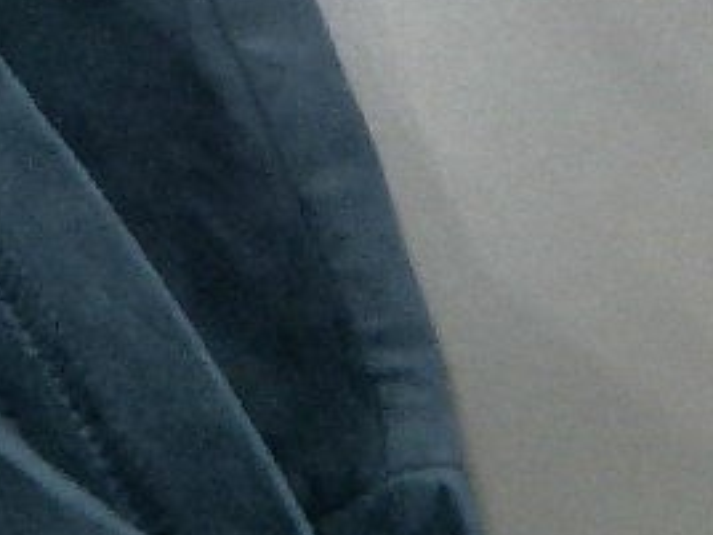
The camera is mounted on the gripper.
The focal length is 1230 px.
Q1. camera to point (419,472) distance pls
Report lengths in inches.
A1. 7.6 inches or so.

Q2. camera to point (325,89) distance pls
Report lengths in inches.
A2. 7.6 inches or so.

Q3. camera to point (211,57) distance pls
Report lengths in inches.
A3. 7.6 inches or so.

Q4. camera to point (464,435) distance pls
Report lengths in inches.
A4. 7.7 inches or so.

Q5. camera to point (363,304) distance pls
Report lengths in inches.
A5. 7.6 inches or so.

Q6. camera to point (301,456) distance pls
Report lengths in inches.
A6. 7.6 inches or so.

